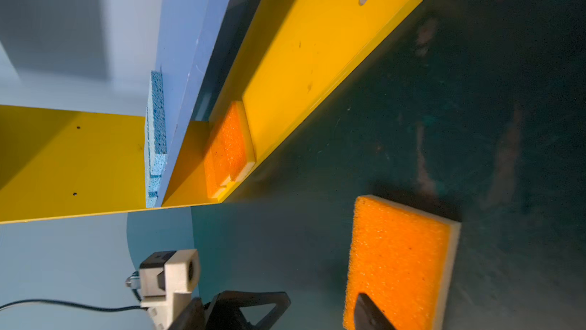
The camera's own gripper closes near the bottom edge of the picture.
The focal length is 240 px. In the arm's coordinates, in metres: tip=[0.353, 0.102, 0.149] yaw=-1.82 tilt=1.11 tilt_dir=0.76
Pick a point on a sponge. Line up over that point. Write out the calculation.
Sponge: pixel (402, 263)
Where the gripper would land: (433, 256)
Error right in the picture ≈ -0.020 m
Error up in the picture ≈ -0.009 m
Picture right, in the arm's axes = (cos(yaw), sin(yaw)) = (cos(-1.82), sin(-1.82)) = (-0.247, -0.969)
Picture up, in the arm's axes = (-sin(yaw), cos(yaw)) = (0.969, -0.247)
Move = error right × picture right + error up × picture up = -0.020 × (-0.247, -0.969) + (-0.009) × (0.969, -0.247) = (-0.004, 0.022) m
New position = tip + move = (0.353, 0.102) + (-0.004, 0.022) = (0.349, 0.124) m
Distance to move = √((-0.004)² + 0.022²) = 0.022 m
Lined up already (within 0.02 m)? 0.022 ≥ 0.02, so no
